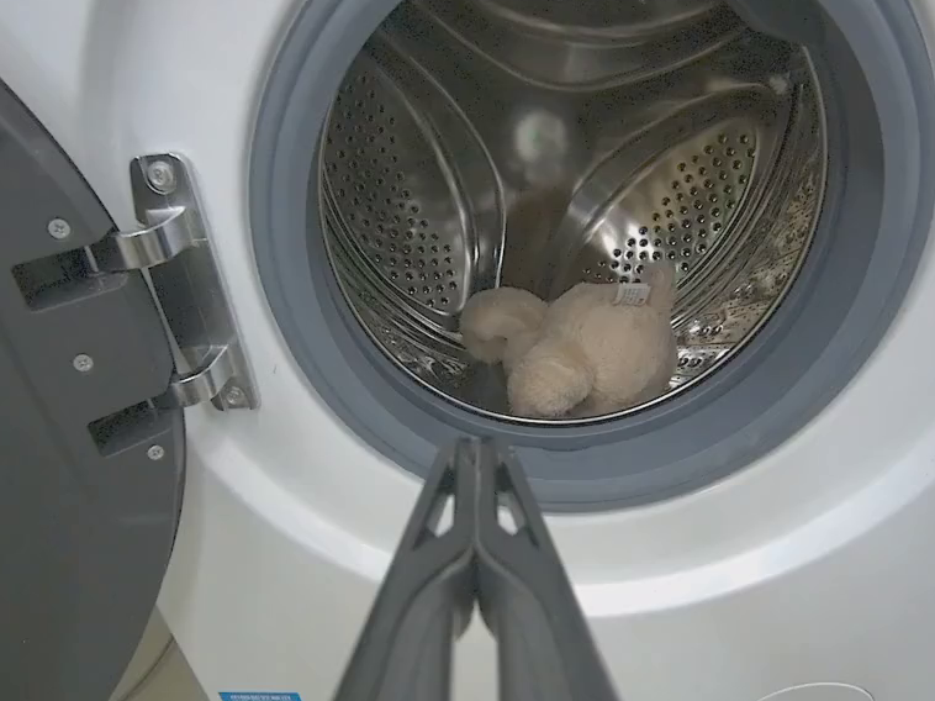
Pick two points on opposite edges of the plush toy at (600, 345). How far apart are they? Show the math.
True size ≈ 15.7 cm
Opposite edges: (506, 369), (671, 328)
Apparent size = sqrt((671 - 506)^2 + (369 - 328)^2) = 170 px
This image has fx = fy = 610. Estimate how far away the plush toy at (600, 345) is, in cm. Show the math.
Distance = focal length * true size / apparent size = 610 * 15.7 / 170 = 56.3 cm
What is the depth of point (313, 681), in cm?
48.2
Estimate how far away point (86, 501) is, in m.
0.285
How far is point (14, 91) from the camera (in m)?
0.249
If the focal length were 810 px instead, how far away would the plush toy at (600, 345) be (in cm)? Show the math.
Distance = focal length * true size / apparent size = 810 * 15.7 / 170 = 74.8 cm
